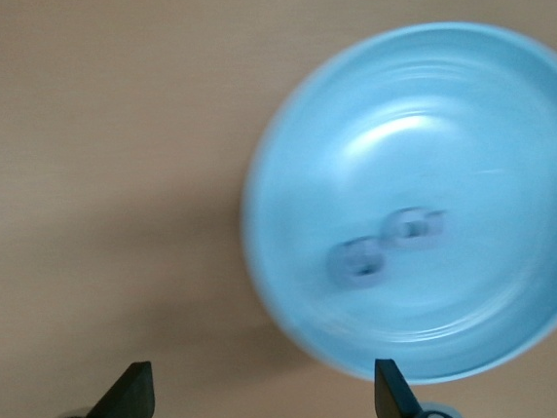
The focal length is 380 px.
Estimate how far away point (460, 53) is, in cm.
19.2
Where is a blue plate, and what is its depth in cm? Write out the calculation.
Pixel: (421, 197)
Edges: (420, 25), (420, 382)
Size in the image = 382 - 25 = 357 px
Real size ≈ 19.6 cm
Depth = focal length × real size / size in the image = 380 × 19.6 / 357 = 20.9 cm
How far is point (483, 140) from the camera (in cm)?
21.1
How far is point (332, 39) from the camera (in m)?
0.20
